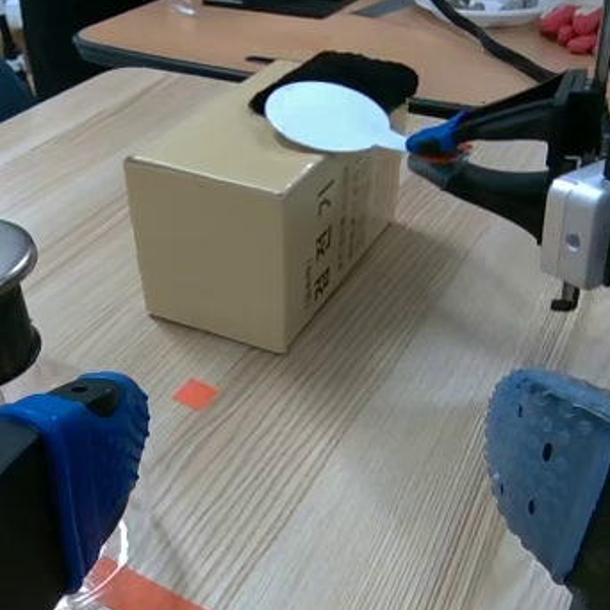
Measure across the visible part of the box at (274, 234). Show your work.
Real span ≈ 13.9 cm
Opposite edges: (162, 136), (336, 288)
Span in the image = √((336 − 162)² + (288 − 136)²) = 231 px
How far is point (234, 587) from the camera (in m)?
0.297
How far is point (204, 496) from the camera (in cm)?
33.3
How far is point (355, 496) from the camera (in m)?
0.331
